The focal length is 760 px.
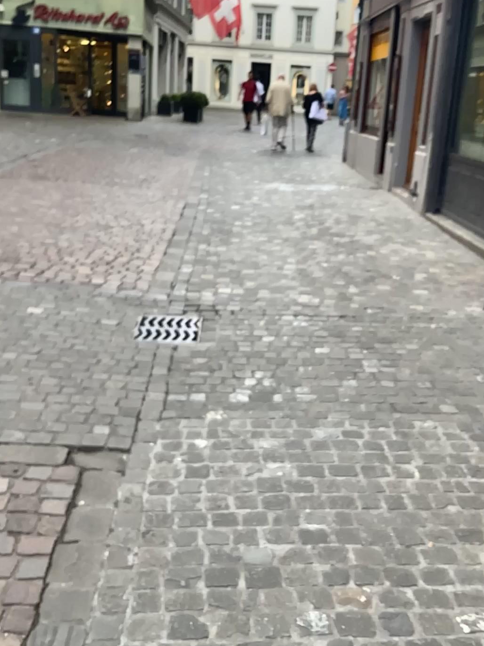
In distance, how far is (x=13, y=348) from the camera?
393cm

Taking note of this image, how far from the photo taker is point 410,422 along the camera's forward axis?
334 cm

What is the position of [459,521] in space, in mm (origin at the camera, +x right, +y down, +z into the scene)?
(742, 678, 2587)

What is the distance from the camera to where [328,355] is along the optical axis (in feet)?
13.4

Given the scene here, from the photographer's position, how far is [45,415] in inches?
127

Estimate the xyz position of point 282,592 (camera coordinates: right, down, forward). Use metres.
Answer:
(0.12, 0.77, 2.21)

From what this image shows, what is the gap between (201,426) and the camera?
3229 mm

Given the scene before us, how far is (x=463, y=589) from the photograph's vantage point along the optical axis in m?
2.25

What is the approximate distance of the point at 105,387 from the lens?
3569 millimetres

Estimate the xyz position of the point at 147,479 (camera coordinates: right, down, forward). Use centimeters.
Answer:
(-34, 57, 279)

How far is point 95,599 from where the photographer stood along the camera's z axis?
2153 millimetres

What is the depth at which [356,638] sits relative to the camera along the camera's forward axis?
204 cm

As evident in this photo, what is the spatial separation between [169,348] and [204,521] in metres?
1.68

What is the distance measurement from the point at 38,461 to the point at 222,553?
861 millimetres
